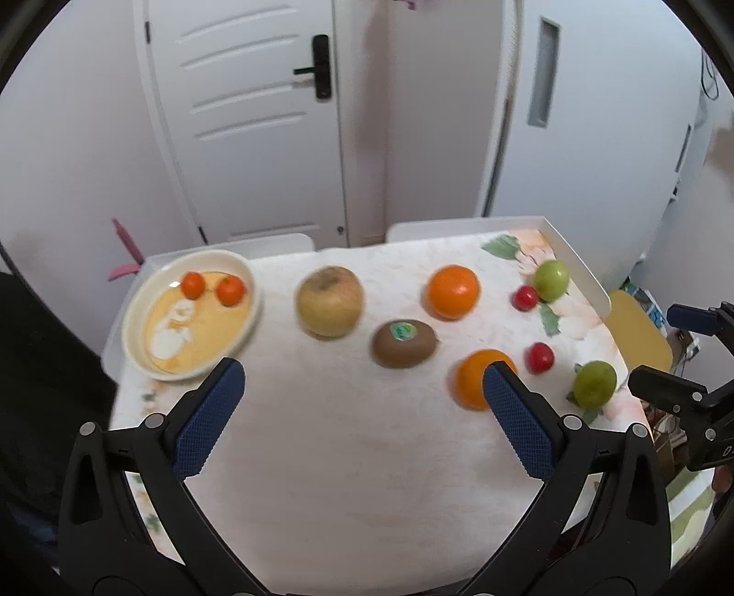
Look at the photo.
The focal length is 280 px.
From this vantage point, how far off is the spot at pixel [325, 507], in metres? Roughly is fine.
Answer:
about 0.17 metres
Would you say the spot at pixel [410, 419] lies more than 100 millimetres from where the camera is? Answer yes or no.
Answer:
yes
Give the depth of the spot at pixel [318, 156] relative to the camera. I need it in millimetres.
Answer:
about 1108 millimetres
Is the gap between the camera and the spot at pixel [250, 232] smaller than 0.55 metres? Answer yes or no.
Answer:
no
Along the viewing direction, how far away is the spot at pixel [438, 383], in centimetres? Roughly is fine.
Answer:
about 25 centimetres
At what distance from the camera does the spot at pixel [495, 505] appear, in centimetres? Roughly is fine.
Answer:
about 16 centimetres
